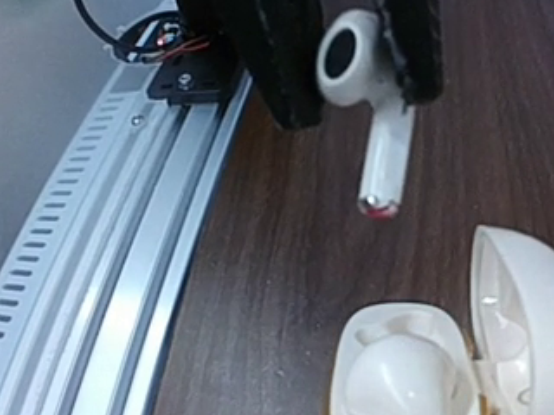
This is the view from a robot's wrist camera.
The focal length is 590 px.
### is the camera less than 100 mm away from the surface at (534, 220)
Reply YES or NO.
NO

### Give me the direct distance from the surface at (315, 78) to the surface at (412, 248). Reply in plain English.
Roughly 225 mm in a straight line.

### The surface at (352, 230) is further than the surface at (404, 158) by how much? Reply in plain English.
233 mm.

